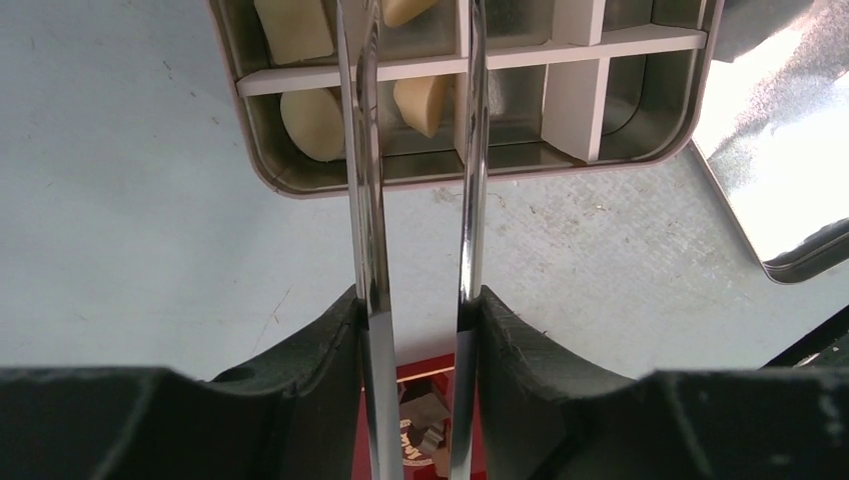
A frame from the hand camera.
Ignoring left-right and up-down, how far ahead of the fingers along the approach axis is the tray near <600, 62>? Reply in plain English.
The tray near <600, 62> lies ahead of the gripper tips, along the gripper axis, by 0.075 m.

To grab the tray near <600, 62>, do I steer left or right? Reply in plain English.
The lateral correction needed for the tray near <600, 62> is to the right.

